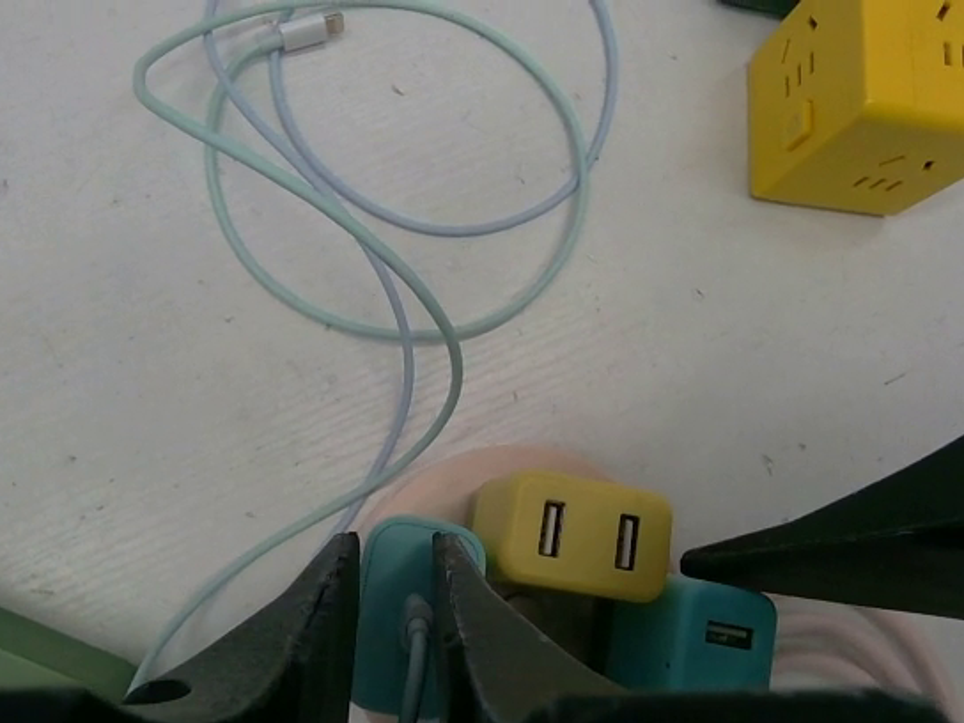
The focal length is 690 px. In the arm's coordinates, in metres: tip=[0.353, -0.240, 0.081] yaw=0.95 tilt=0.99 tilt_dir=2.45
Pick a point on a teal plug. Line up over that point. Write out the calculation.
Teal plug: at (392, 624)
Where the gripper would land: (398, 544)
Offset right in the image ≈ -0.002 m
Offset up in the image ≈ -0.016 m
Image right, in the arm's axes = (cos(yaw), sin(yaw)) = (cos(0.95), sin(0.95)) = (0.582, 0.813)
Image up, in the arm's axes = (-sin(yaw), cos(yaw)) = (-0.813, 0.582)
Move = offset right · image right + offset up · image up = -0.002 · (0.582, 0.813) + (-0.016) · (-0.813, 0.582) = (0.012, -0.011) m
Goal = tip + move = (0.353, -0.240) + (0.012, -0.011) = (0.365, -0.251) m
Distance to move = √(0.012² + (-0.011)²) = 0.016 m
Already lined up (within 0.02 m)? 0.016 < 0.02, so yes
